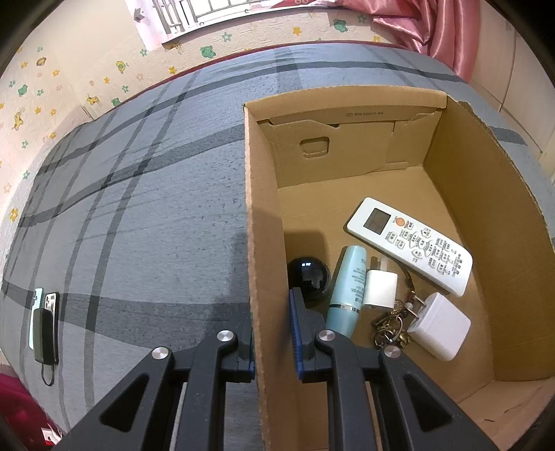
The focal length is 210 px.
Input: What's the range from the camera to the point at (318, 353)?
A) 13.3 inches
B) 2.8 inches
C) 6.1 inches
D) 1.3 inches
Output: B) 2.8 inches
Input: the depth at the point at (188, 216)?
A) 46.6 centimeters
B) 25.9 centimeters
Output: B) 25.9 centimeters
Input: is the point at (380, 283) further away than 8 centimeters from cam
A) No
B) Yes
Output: B) Yes
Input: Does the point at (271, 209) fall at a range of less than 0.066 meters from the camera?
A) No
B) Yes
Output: A) No
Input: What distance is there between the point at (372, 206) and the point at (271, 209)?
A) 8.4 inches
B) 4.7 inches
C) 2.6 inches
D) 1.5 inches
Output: B) 4.7 inches
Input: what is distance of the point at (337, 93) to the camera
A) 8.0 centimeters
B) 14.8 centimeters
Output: B) 14.8 centimeters
